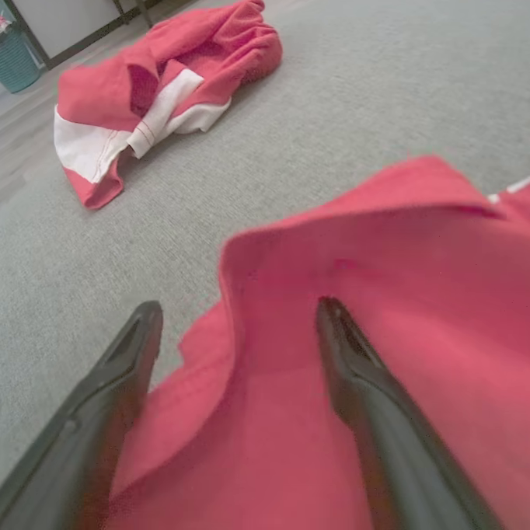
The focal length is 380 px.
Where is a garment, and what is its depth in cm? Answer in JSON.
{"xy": [155, 93], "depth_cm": 25.9}
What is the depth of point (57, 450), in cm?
6.5
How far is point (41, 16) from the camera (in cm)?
177.6
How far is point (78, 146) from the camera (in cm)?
28.3
